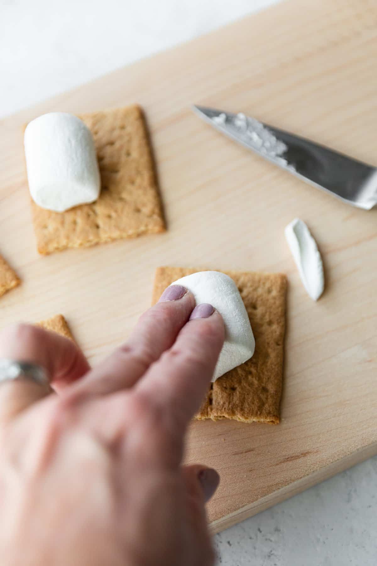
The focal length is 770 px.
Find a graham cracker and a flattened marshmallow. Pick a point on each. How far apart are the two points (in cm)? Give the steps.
Graham cracker: pixel (267, 359), depth ≈ 32.5 cm
Flattened marshmallow: pixel (229, 313), depth ≈ 30.4 cm
Gap across the image ≈ 2.6 cm
Depth gap = 32.5 − 30.4 = 2.1 cm
Distance = √(gap across the image² + depth gap²) = √(2.6² + 2.1²) = 3.3 cm
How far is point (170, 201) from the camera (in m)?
0.361
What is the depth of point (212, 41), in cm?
38.4
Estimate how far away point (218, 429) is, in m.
0.322
